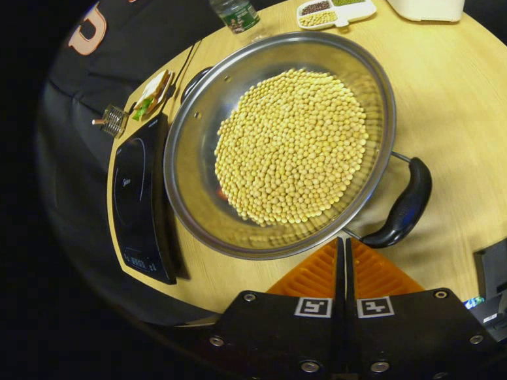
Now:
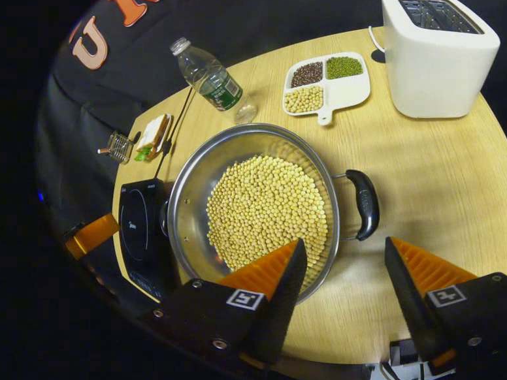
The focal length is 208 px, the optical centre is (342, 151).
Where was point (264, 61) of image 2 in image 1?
[268, 11]
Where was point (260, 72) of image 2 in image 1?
[267, 17]
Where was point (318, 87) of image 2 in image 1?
[329, 10]
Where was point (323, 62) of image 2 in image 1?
[328, 0]
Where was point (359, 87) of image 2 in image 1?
[366, 8]
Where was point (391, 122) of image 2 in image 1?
[400, 27]
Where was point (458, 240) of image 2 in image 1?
[492, 102]
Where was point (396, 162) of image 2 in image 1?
[414, 49]
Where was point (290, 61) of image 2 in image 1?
[296, 5]
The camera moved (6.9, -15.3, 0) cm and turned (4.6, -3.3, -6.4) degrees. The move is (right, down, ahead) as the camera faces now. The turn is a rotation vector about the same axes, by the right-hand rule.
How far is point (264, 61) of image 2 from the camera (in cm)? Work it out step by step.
Same point in image 1: (268, 11)
Lens distortion: too large to triangulate
Estimated depth ~ 45.9 cm
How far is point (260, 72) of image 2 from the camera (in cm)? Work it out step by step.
Same point in image 1: (267, 17)
Lens distortion: too large to triangulate
Estimated depth ~ 43.6 cm
